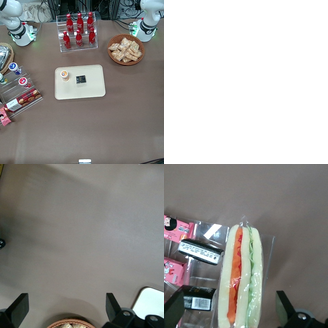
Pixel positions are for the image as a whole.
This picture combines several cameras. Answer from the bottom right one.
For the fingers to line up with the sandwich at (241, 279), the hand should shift 0.4 inches to the right.
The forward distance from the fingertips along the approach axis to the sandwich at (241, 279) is 1.6 inches.
